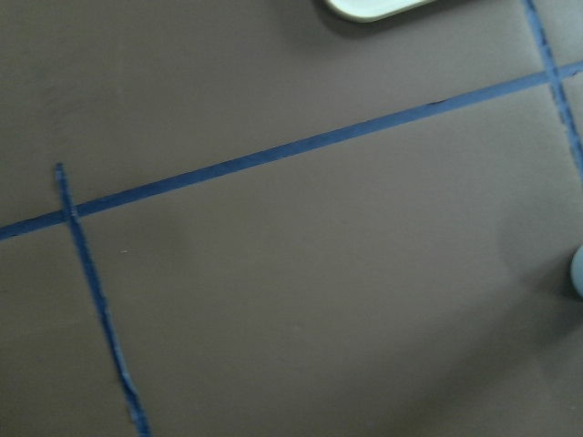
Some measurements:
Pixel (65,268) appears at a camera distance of 0.325 meters.
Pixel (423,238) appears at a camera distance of 0.335 meters.
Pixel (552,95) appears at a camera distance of 0.338 meters.
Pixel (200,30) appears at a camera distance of 0.331 meters.
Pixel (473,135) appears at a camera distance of 0.336 meters.
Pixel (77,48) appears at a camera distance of 0.327 meters.
